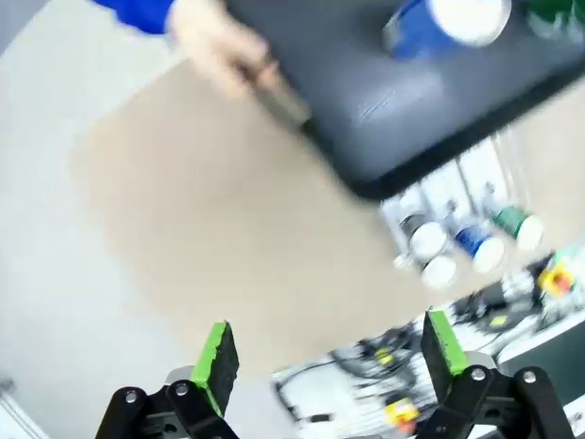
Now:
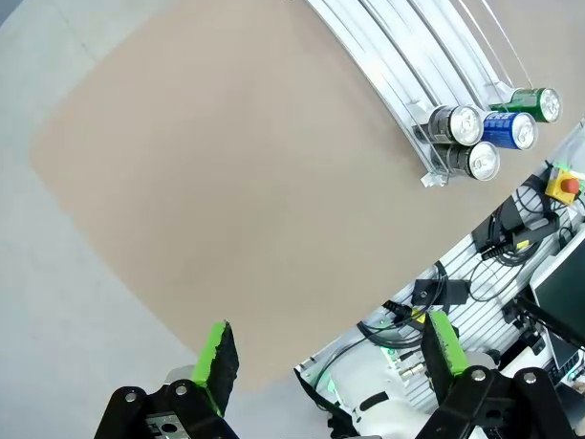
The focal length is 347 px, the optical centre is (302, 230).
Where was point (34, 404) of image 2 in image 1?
[46, 329]
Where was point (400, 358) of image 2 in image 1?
[360, 386]
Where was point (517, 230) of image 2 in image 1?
[497, 307]
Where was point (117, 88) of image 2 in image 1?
[145, 128]
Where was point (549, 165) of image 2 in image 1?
[551, 252]
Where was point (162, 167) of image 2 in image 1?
[174, 203]
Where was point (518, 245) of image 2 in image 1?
[495, 319]
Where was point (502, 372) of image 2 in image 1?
hidden
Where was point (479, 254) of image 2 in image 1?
[455, 318]
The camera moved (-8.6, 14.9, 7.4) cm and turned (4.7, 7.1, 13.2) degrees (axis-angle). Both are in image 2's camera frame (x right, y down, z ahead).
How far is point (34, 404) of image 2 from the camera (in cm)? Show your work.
Match in image 1: (46, 329)
Lens distortion: too large to triangulate
Depth by eye ~ 143.8 cm
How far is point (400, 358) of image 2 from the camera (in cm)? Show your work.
Match in image 1: (360, 386)
Lens distortion: too large to triangulate
Depth by eye ~ 73.5 cm
